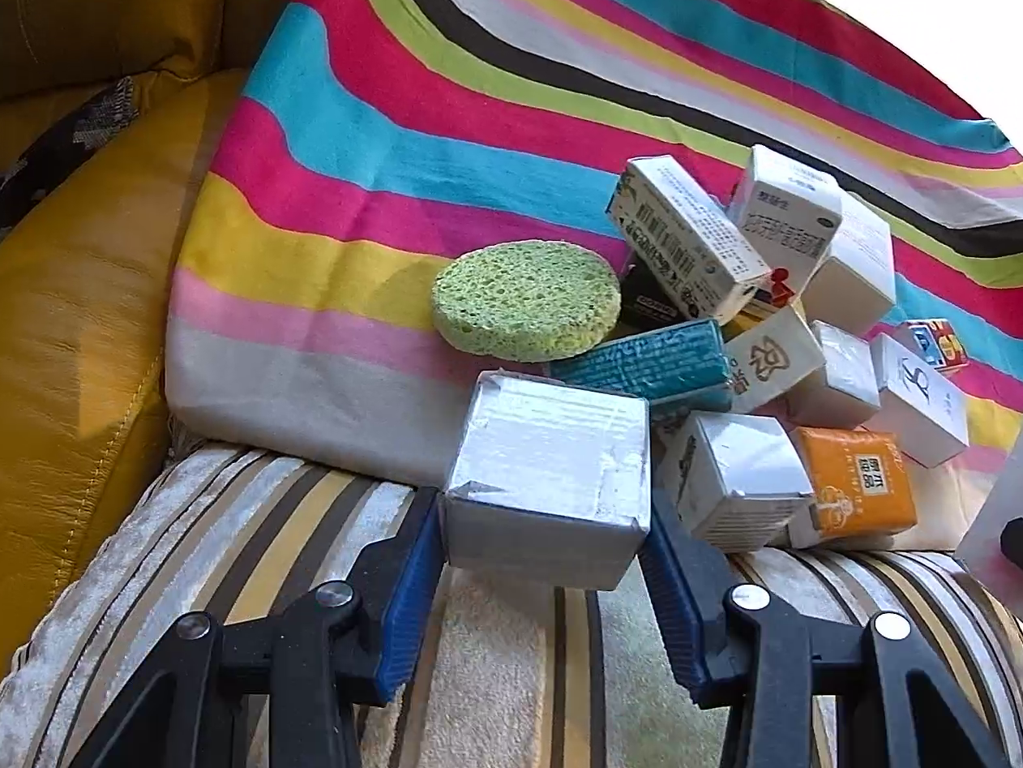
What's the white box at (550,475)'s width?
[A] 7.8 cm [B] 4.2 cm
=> B
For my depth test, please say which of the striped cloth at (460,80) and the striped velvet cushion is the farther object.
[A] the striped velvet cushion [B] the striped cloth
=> B
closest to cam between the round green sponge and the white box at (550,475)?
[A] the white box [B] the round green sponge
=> A
